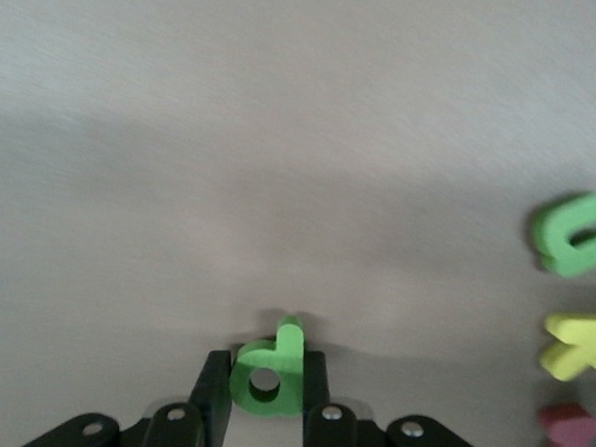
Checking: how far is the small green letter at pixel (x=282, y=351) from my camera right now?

Maybe 15.1 centimetres.

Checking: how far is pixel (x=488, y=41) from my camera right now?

Maybe 14.9 centimetres.

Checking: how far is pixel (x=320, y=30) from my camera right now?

Maybe 14.8 centimetres.

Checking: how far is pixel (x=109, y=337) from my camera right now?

Maybe 16.4 centimetres.

